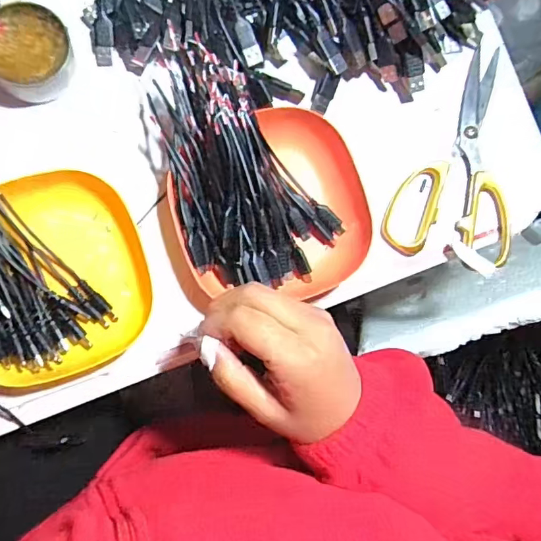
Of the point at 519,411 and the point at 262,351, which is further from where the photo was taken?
the point at 519,411

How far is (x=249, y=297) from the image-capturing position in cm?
28.7

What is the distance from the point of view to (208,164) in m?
0.343

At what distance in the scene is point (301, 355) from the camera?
0.878 feet

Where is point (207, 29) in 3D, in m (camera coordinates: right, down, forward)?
(-0.047, -0.178, 0.356)

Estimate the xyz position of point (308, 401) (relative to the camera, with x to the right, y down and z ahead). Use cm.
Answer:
(2.2, 7.6, 27.8)

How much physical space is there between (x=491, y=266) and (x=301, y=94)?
0.665 ft

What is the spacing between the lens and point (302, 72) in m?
0.386

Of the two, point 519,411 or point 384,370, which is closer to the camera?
point 384,370

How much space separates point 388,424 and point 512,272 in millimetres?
275

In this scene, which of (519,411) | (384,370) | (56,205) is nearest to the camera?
(384,370)

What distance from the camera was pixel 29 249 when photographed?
346 mm

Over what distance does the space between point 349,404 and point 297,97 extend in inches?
9.45

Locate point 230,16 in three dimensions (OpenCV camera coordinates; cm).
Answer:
(-3.0, -19.0, 35.9)

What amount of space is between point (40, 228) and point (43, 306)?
58 mm

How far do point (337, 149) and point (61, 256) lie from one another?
21.9 cm

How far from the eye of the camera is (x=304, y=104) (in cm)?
39.1

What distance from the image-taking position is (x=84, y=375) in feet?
1.182

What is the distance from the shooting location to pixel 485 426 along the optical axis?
0.549 m

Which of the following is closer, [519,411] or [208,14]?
[208,14]

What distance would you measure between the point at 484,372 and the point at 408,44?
14.30 inches

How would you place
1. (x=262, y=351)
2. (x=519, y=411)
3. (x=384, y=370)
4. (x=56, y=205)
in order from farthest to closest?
(x=519, y=411), (x=56, y=205), (x=384, y=370), (x=262, y=351)

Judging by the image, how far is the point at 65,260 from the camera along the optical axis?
1.166 ft
